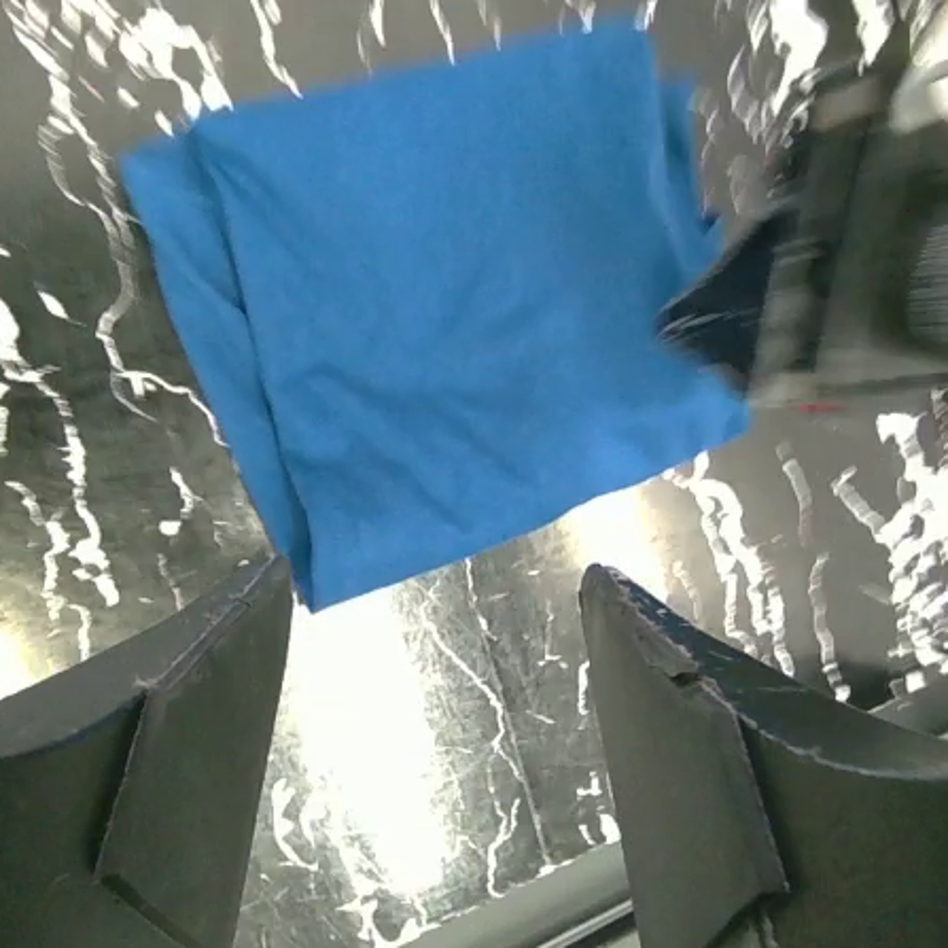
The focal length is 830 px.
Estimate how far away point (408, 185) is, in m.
0.334
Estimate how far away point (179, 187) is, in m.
0.313
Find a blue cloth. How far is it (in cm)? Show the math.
Location: (423, 264)
Endpoints: (386, 76), (541, 525)
Size in pixels = √((541 − 386)² + (525 − 76)²) = 475 px
Actual size ≈ 19.3 cm
Distance = focal length × actual size / size in pixels = 830 × 19.3 / 475 = 33.7 cm
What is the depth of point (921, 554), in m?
0.441
